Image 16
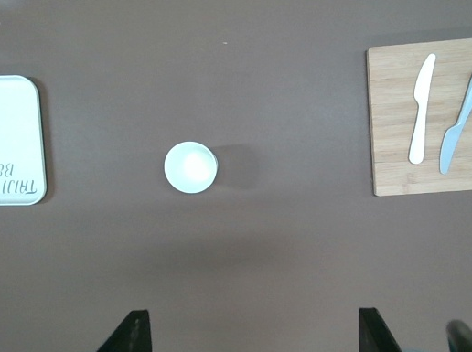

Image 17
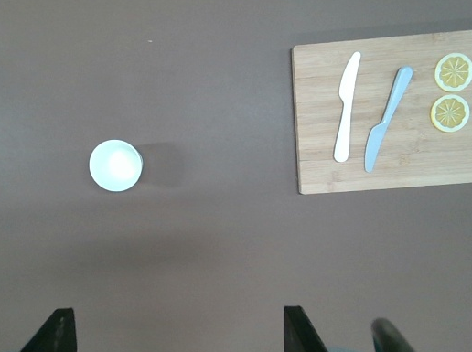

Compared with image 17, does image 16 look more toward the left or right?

Left.

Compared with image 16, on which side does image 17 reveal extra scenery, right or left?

Right.

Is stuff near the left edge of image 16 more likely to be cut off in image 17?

Yes.

